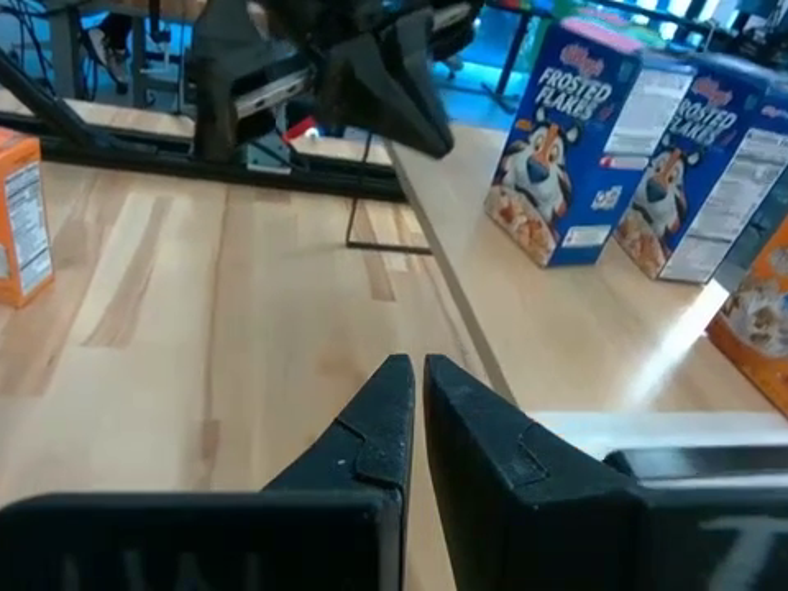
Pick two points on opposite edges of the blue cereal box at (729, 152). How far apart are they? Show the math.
Real span ≈ 12.3 cm
Edges: (675, 279), (766, 70)
Span in the image = √((766 - 675)² + (279 - 70)²) = 228 px
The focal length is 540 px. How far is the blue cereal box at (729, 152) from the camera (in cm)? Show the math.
Distance from the camera = focal length × real span / span in the image = 540 × 12.3 / 228 = 29.1 cm
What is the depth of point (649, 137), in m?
0.274
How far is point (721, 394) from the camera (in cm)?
25.2
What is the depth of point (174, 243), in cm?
50.6
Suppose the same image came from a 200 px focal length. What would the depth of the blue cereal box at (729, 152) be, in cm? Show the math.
Distance from the camera = focal length × real span / span in the image = 200 × 12.3 / 228 = 10.8 cm
